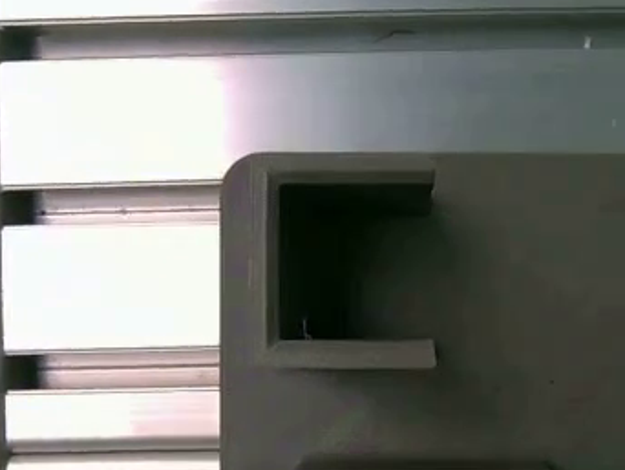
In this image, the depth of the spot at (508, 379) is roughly 16.0 cm.
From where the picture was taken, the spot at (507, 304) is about 16.3 cm away.
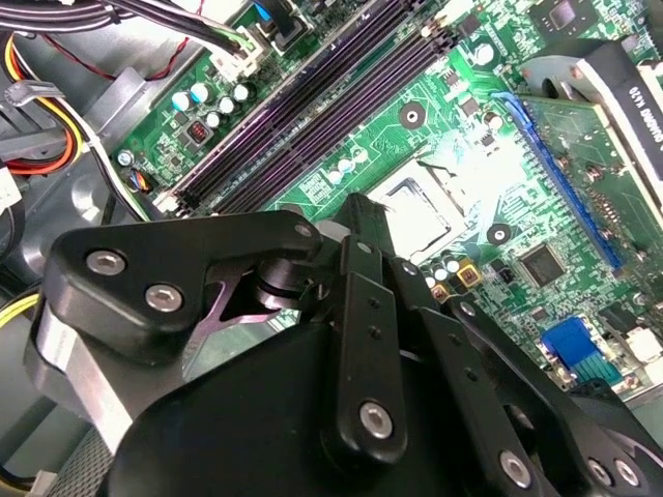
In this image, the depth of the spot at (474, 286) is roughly 22.2 cm.
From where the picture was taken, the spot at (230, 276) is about 9.8 cm away.
